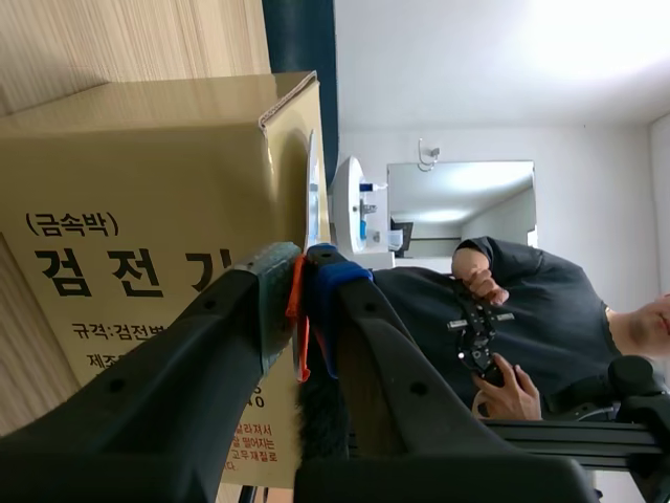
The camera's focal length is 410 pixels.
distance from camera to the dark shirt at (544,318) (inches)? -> 39.2 in
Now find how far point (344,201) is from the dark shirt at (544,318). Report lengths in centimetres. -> 156.6 cm
